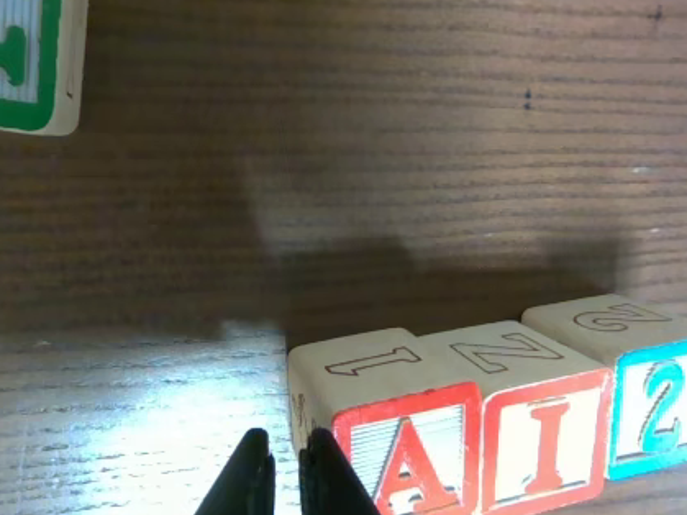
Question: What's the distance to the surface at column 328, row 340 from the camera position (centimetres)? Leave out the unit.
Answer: 12.1

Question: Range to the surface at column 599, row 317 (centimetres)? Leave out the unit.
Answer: 13.4

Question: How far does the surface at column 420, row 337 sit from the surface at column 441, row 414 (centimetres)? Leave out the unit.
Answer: 3.1

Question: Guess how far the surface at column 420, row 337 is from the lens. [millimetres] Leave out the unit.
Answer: 130

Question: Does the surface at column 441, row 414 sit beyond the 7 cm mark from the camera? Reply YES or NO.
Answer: YES

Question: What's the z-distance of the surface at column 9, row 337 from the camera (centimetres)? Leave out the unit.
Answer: 9.7

